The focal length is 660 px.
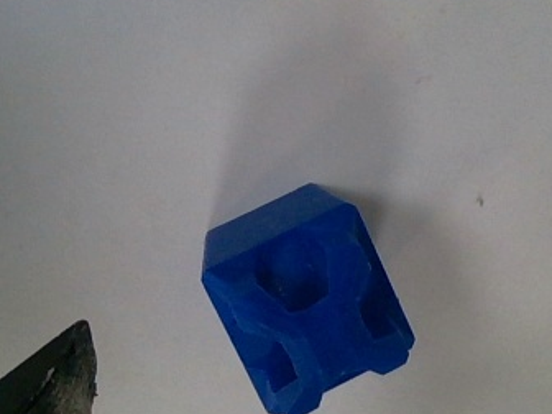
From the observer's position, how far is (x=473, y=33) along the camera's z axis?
24.1 centimetres

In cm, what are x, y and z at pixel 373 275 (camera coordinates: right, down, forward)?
(2.6, 1.8, 17.4)

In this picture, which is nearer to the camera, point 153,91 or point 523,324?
point 153,91

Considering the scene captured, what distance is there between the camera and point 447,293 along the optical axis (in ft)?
0.826

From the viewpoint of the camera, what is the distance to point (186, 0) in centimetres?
22.7

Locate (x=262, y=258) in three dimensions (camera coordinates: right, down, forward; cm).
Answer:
(-0.4, 1.4, 17.8)

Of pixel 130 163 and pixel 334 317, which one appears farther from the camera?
pixel 130 163

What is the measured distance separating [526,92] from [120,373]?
0.604 feet

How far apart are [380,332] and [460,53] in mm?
125

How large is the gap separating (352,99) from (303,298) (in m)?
0.088

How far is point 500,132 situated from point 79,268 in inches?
6.41

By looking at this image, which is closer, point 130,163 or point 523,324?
point 130,163

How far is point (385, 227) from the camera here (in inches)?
9.63

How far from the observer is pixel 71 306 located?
0.762 ft

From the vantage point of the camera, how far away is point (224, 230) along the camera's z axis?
0.218 metres

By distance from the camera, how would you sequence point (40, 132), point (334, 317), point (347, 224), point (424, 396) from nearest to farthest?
point (334, 317) < point (347, 224) < point (40, 132) < point (424, 396)

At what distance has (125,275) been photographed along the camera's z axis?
0.234 metres

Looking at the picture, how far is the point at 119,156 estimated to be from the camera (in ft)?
0.752

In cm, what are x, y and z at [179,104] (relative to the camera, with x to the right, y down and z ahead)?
(-3.3, -3.6, 23.0)

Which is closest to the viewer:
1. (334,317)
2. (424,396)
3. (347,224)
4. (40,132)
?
(334,317)

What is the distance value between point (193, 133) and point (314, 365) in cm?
10.6

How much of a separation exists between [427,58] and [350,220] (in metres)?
0.093

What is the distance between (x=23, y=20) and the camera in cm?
22.2
